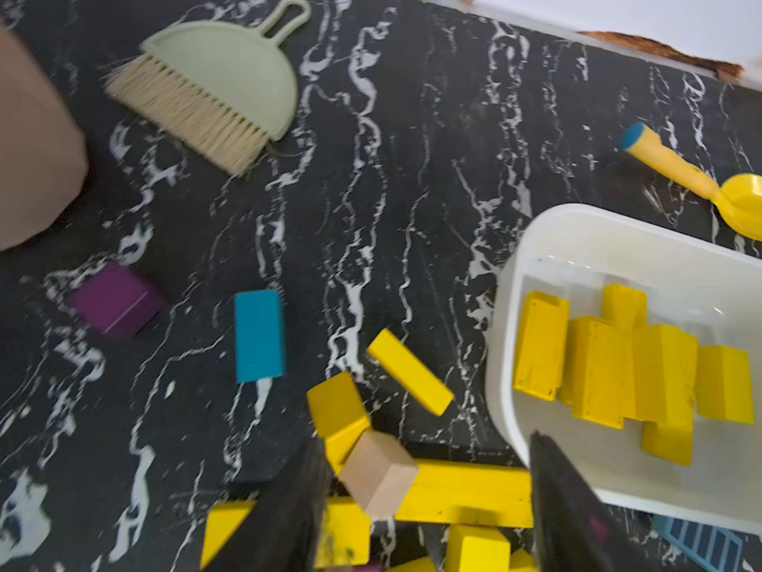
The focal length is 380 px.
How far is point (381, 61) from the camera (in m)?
0.338
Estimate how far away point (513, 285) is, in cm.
23.1
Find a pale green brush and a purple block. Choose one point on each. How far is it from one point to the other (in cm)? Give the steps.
Pale green brush: pixel (211, 83), depth ≈ 29.1 cm
Purple block: pixel (116, 302), depth ≈ 21.9 cm
Offset across the image ≈ 14.5 cm
Depth offset = 29.1 - 21.9 = 7.2 cm
Distance = √(offset across the image² + depth offset²) = √(14.5² + 7.2²) = 16.2 cm
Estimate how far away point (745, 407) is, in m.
0.278
